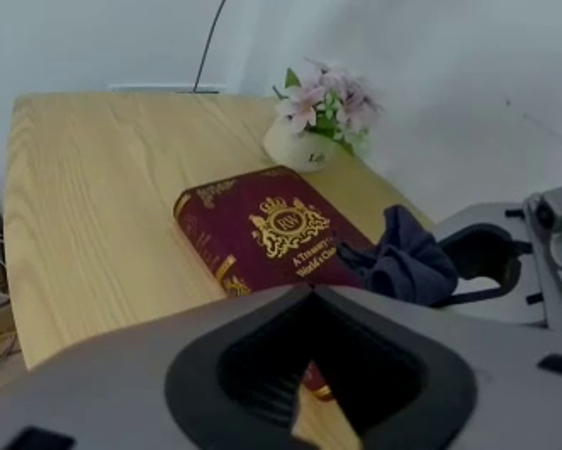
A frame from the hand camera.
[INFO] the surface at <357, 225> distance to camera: 40.0 centimetres.
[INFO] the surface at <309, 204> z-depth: 30.8 centimetres.
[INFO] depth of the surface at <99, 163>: 28.4 centimetres.
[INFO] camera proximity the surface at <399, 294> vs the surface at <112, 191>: The surface at <399, 294>.
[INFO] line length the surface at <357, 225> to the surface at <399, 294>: 28.0 centimetres.
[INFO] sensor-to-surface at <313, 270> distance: 24.4 centimetres.
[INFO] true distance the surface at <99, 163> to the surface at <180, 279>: 18.3 centimetres.
